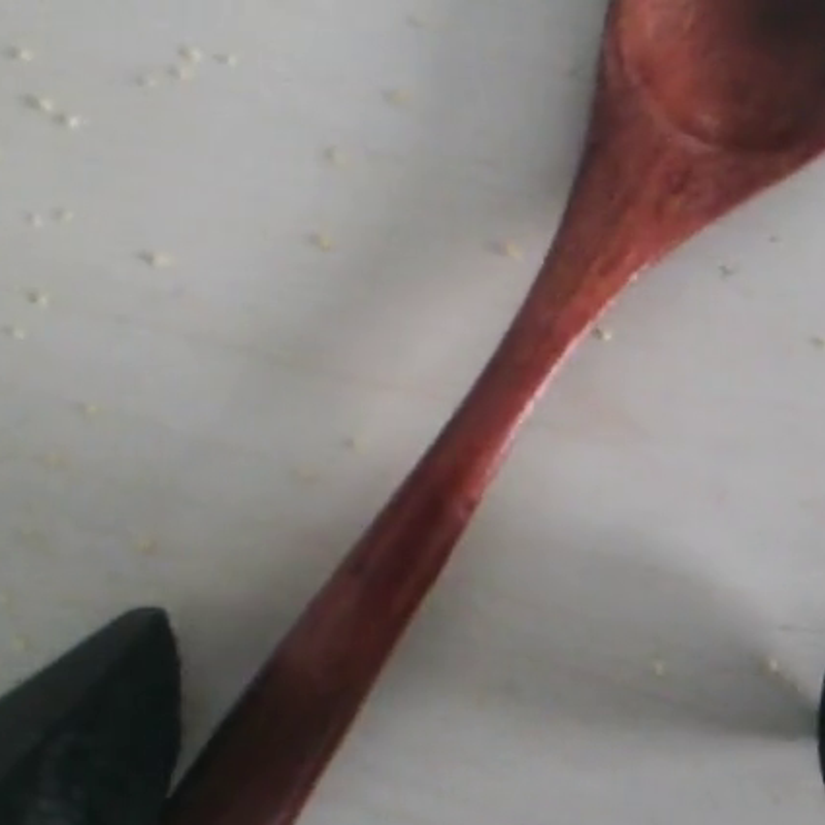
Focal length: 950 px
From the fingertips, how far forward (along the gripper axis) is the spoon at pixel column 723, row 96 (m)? 0.029 metres.
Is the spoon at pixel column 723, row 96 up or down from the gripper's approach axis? Up.
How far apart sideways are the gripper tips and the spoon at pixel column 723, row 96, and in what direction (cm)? Right 2.8 centimetres.
